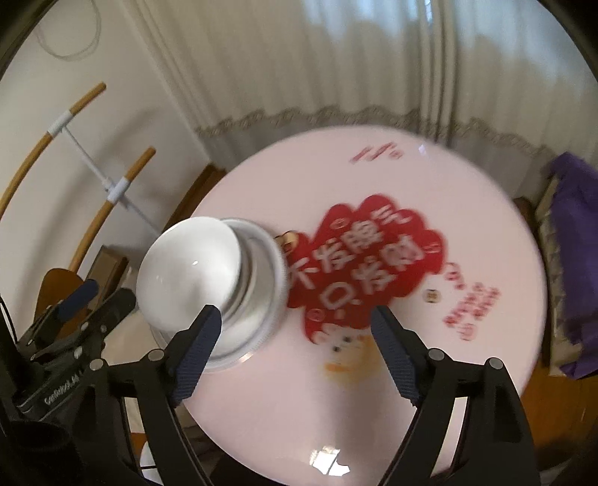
Camera-wise, the table seen at (373, 180) or point (326, 285), which is closer? Point (326, 285).
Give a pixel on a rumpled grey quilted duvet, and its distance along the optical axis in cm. Not in frame.
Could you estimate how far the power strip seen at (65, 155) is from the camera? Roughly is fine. Not in frame.
